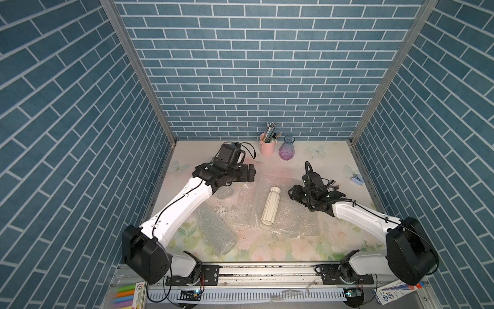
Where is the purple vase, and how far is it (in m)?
(286, 150), 1.072 m
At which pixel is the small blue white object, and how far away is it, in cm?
(357, 179), 103.1 cm
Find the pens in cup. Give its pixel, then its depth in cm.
(270, 136), 110.1 cm
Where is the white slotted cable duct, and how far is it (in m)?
(170, 296), 0.712 m
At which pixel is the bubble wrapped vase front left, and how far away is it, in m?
(220, 239), 0.765 m
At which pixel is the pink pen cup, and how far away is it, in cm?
(267, 149), 109.7 cm
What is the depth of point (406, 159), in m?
0.836
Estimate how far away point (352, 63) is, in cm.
89.1
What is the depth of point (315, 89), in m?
0.995
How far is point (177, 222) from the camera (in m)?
0.453
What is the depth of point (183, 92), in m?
1.006
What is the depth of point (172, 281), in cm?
73.7
